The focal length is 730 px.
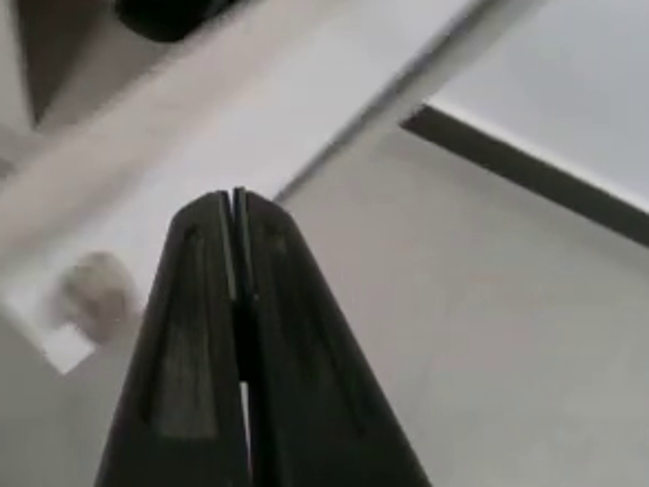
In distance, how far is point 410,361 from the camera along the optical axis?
3.025ft

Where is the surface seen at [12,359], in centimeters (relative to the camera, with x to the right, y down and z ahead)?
(-36.2, 13.5, 78.9)

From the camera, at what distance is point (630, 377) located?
3.306 ft

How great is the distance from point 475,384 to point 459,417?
4.6 centimetres

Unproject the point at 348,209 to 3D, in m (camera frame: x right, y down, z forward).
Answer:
(0.026, -0.043, 0.938)

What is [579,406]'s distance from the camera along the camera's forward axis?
3.215ft

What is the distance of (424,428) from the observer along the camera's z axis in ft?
2.986

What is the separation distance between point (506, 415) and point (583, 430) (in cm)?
10.4

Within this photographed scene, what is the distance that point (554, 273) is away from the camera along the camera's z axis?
998 mm

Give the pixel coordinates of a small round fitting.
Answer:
(91, 293)

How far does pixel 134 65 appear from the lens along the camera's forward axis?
2.520 ft

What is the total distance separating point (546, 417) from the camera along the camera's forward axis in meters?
0.961

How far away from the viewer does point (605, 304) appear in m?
1.011

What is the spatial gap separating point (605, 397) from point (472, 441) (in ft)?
0.623
